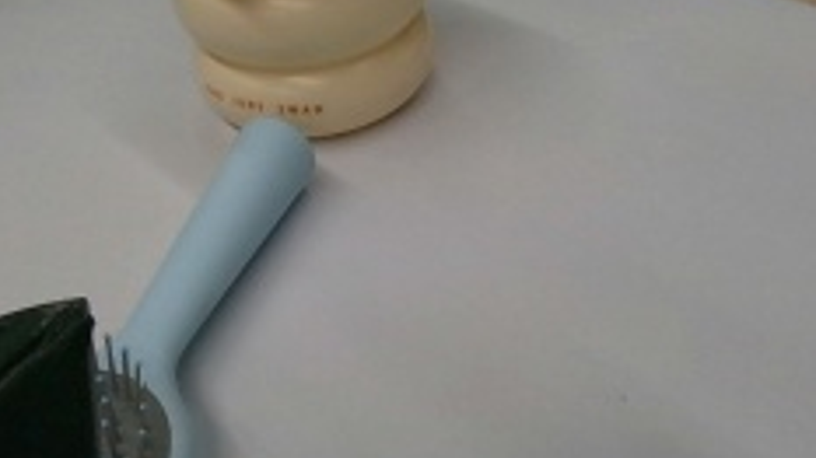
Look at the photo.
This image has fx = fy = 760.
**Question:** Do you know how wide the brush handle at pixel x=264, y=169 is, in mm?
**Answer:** roughly 24mm

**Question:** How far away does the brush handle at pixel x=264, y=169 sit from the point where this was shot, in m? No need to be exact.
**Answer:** roughly 0.26m

